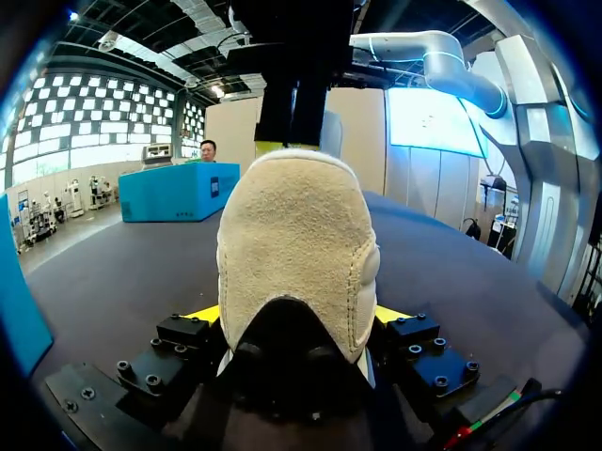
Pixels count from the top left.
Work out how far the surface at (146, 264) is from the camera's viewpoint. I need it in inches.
8.6
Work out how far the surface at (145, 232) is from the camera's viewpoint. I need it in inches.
13.8
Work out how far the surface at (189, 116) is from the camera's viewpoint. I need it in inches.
198.4
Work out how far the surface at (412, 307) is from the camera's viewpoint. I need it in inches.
6.1
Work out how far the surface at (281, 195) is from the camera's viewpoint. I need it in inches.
3.1
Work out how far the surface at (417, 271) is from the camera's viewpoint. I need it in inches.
8.7
